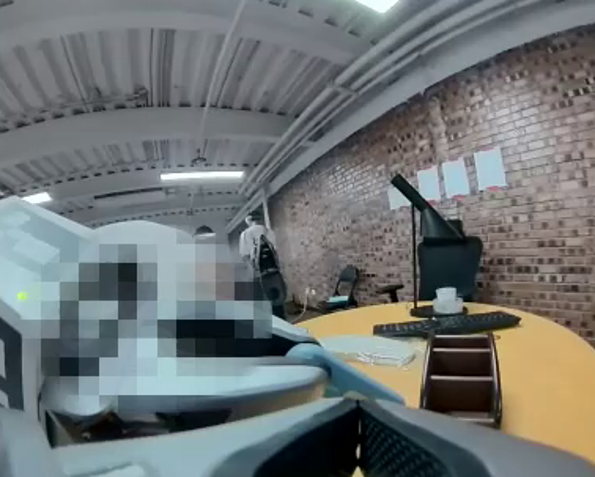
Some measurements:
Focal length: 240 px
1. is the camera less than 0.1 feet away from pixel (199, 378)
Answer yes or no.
no
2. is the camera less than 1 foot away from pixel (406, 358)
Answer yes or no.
no
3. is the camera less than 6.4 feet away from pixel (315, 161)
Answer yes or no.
no
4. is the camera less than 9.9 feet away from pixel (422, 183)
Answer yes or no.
yes
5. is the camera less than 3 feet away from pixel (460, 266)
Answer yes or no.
no
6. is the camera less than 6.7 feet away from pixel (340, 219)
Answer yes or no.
no
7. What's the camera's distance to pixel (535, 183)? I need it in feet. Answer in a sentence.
The camera is separated from pixel (535, 183) by 3.6 feet.
